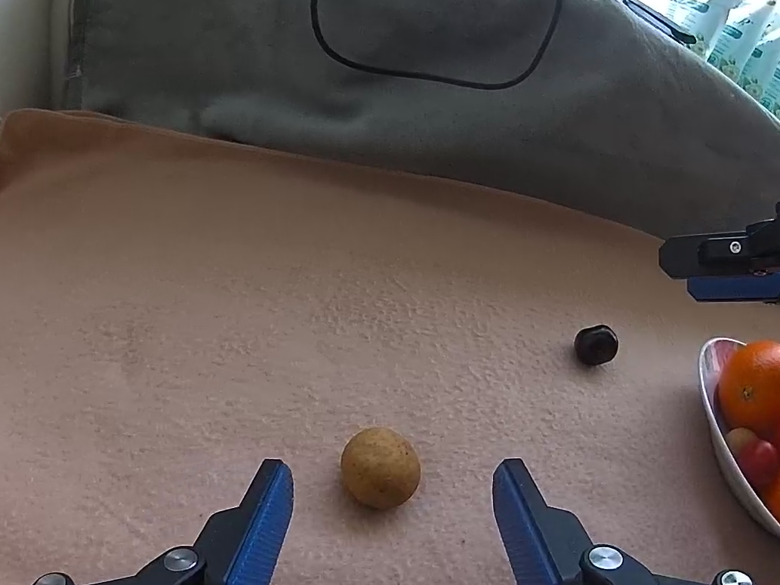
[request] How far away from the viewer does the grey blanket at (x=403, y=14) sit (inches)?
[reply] 9.4
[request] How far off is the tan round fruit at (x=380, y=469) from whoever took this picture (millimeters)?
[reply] 151
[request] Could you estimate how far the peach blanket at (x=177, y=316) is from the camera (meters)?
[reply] 0.194
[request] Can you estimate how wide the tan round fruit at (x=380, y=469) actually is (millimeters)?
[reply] 29
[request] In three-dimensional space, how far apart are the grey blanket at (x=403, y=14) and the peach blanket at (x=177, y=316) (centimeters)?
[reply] 22.6
